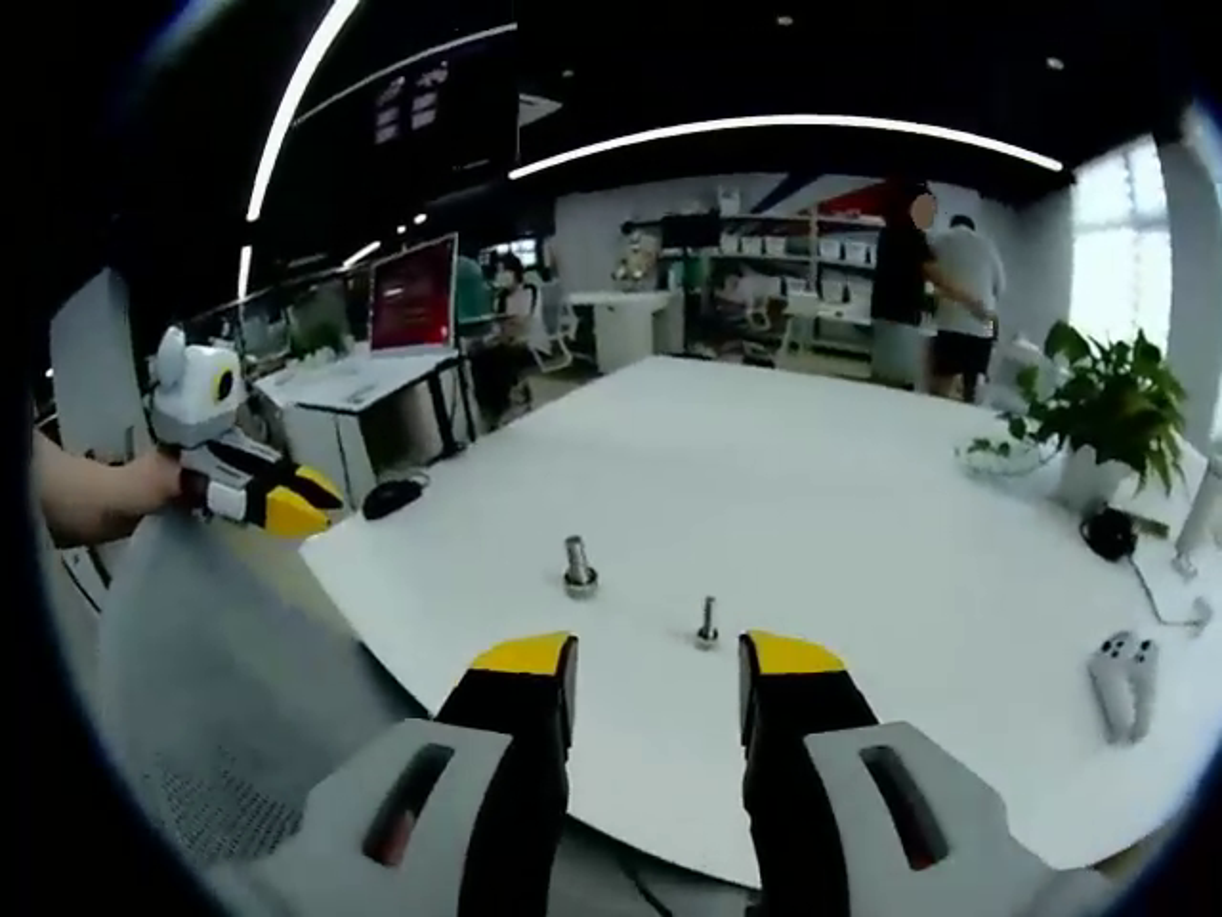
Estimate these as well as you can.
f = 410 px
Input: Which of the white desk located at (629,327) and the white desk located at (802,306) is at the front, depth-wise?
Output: white desk located at (802,306)
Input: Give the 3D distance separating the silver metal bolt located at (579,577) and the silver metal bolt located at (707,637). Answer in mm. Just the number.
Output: 139
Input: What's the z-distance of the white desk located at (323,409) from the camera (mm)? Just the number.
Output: 592
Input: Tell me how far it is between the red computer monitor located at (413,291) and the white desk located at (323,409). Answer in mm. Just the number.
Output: 315
